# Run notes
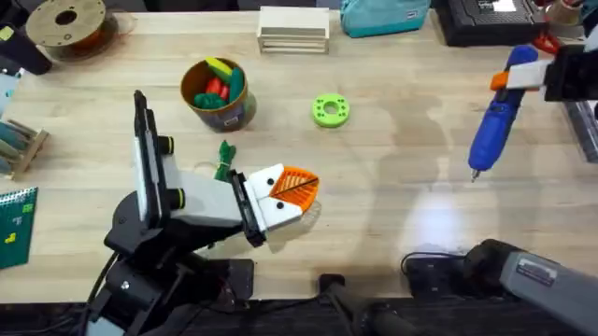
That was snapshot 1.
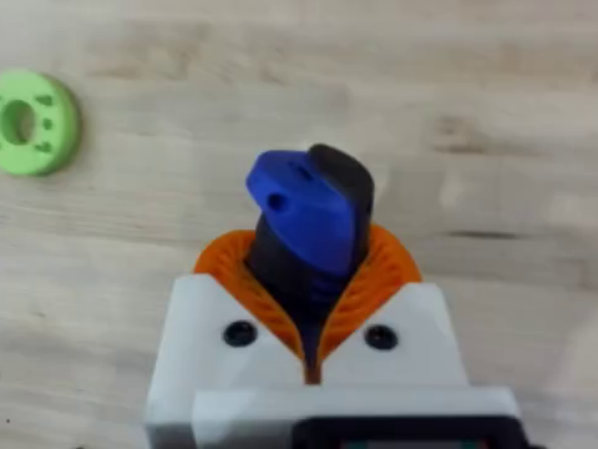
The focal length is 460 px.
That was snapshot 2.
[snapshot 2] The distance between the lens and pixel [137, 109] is 15.5 inches.
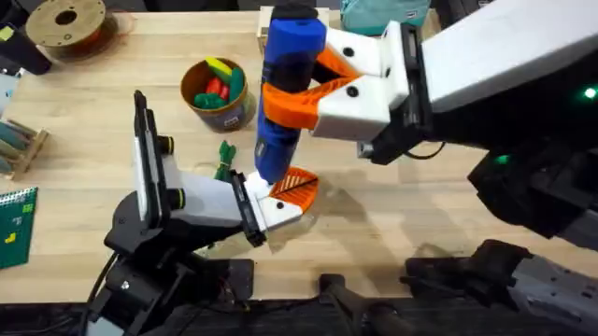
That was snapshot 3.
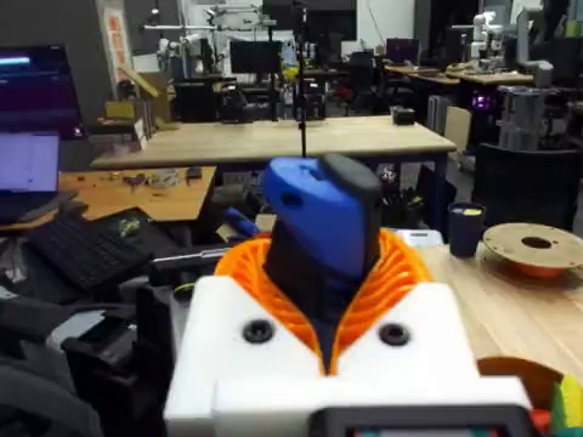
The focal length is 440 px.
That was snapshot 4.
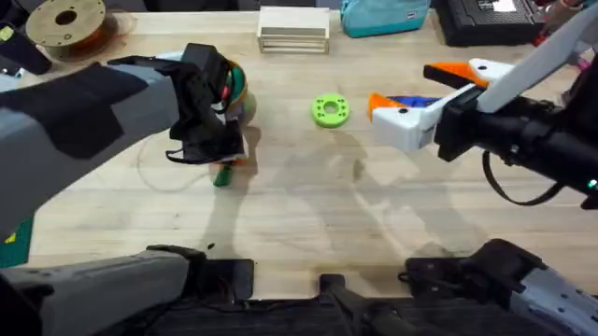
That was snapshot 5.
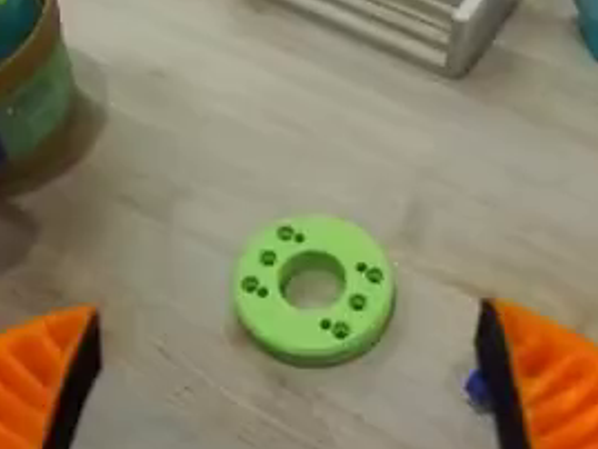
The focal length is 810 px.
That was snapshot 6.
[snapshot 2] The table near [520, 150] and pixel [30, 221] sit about 16.5 inches from each other.
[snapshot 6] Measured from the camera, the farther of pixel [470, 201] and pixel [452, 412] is pixel [470, 201].
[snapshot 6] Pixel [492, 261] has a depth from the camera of 18.7 inches.
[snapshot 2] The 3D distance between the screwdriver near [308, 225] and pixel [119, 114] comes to 11.7 inches.
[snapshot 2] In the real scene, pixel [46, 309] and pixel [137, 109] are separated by 7.8 inches, point to point.
